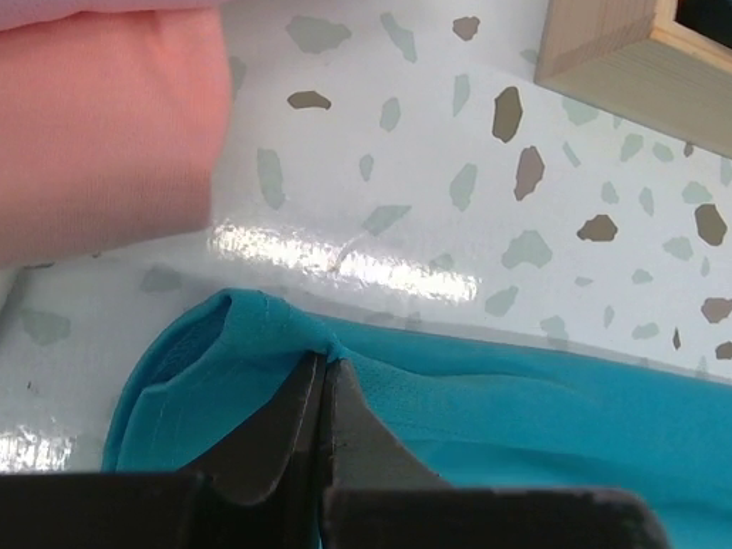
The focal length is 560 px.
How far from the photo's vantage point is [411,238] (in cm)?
19.4

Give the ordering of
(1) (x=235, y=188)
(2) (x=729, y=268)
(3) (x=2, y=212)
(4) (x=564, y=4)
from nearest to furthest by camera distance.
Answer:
(3) (x=2, y=212) → (1) (x=235, y=188) → (4) (x=564, y=4) → (2) (x=729, y=268)

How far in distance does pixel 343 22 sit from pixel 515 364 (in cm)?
13.0

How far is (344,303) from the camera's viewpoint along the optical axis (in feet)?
0.61

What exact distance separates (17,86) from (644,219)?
8.71 inches

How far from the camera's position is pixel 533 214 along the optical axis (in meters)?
0.21

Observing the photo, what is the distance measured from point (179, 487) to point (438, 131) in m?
0.18

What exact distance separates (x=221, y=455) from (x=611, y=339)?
19.1 centimetres

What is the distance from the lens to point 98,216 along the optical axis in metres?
0.12

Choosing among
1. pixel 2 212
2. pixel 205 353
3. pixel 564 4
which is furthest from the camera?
pixel 564 4

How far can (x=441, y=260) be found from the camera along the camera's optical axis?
19.8 centimetres

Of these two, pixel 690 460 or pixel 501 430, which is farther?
pixel 690 460

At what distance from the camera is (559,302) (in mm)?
217

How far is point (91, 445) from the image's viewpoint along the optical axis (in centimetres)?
16.2

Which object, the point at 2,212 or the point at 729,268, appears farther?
the point at 729,268

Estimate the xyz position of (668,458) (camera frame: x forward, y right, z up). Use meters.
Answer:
(0.215, 0.118, -0.072)

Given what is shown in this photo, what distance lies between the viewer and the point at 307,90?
17.8 centimetres

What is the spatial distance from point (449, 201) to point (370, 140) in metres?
0.04

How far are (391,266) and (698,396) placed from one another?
0.463 feet

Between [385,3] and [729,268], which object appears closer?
[385,3]

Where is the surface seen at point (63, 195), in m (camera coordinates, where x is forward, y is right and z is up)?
(0.111, -0.062, 0.016)

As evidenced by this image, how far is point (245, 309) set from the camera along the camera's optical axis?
0.465ft

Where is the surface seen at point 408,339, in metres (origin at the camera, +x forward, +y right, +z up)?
(0.185, 0.014, -0.022)
